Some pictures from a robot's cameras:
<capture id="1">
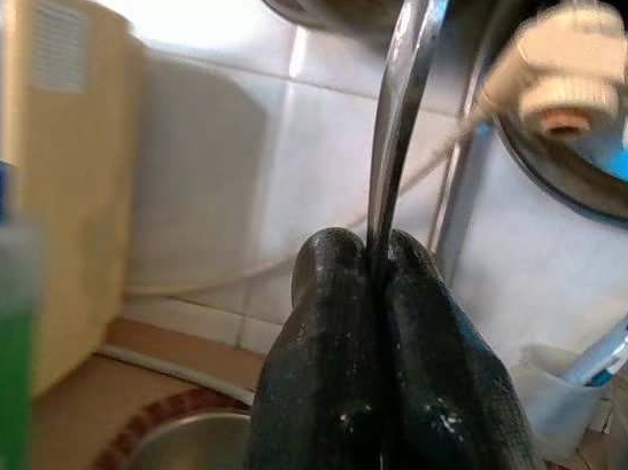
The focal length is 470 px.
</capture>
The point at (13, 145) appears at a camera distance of 263 millimetres.
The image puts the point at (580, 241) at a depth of 422 millimetres.
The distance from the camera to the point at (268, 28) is 408 millimetres.
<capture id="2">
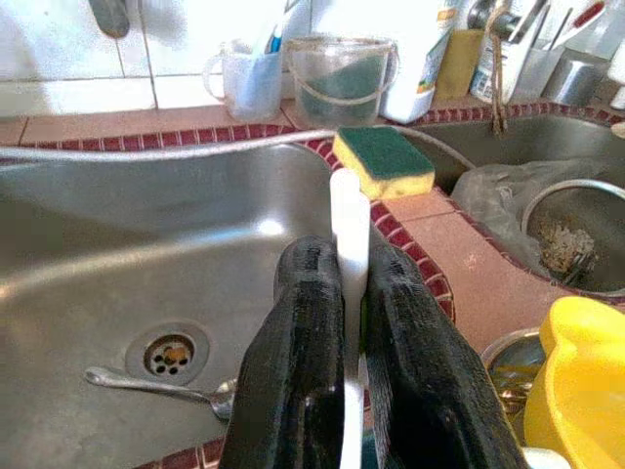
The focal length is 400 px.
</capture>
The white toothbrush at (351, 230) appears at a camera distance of 86 millimetres.
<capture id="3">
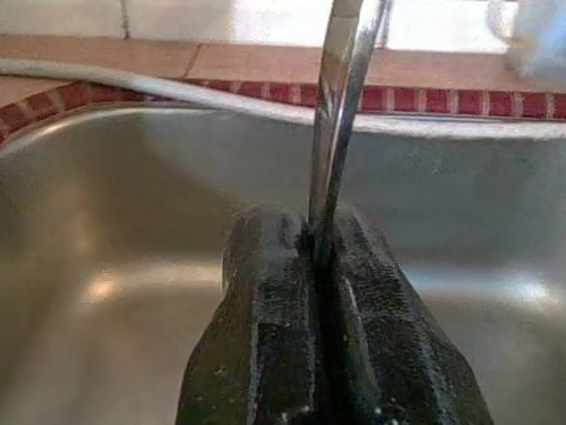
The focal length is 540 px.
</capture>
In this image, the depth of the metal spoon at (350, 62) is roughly 74 millimetres.
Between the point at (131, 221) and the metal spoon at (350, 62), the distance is 313 millimetres.
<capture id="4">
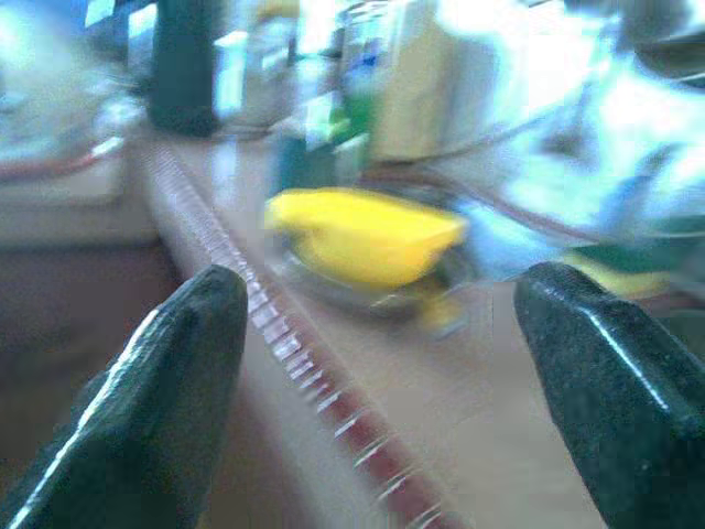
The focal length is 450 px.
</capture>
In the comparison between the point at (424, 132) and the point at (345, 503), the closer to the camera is the point at (345, 503).
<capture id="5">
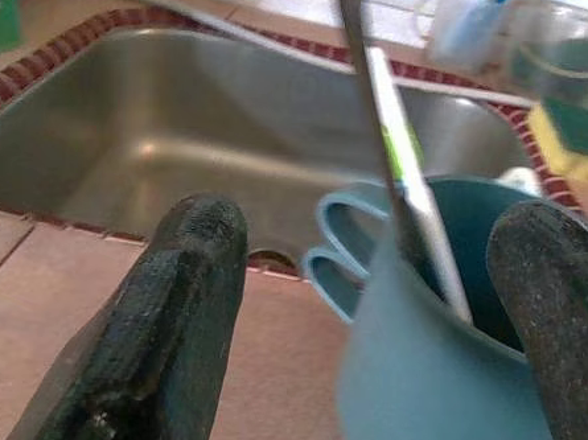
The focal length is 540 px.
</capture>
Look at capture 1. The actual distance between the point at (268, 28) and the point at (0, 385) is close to 332 millimetres.
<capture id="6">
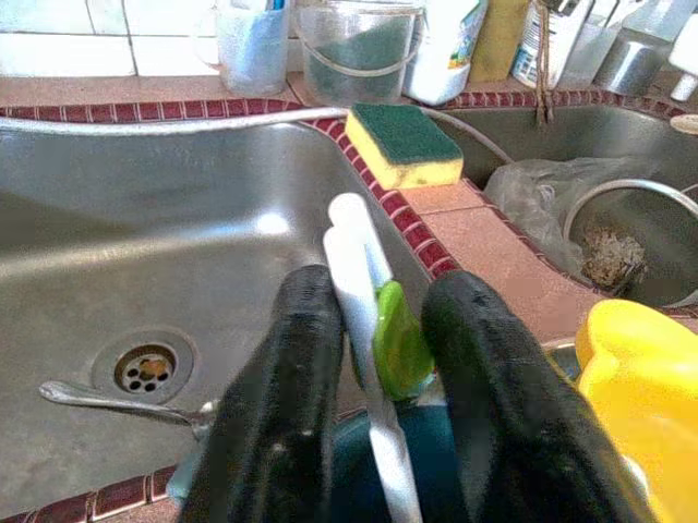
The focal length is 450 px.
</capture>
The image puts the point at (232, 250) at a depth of 497 millimetres.
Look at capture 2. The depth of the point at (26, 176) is 387 millimetres.
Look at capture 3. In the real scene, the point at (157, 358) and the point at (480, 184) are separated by 247 millimetres, point to point.
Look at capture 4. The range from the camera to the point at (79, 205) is 811 millimetres.
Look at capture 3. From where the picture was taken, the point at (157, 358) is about 372 millimetres away.
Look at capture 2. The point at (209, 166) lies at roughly 451 millimetres from the camera.
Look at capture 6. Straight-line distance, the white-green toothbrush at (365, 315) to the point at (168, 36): 452 millimetres.
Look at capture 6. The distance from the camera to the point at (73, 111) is 381 millimetres.
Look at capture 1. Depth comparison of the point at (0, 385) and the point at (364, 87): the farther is the point at (364, 87).
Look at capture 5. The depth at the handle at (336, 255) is 202 millimetres.
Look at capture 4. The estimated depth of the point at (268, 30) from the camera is 1056 millimetres.
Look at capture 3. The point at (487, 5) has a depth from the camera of 359 millimetres.
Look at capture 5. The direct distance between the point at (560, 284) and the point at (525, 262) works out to 13 millimetres.
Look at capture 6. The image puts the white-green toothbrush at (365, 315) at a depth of 88 millimetres.
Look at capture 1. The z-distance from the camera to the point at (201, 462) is 391 millimetres.
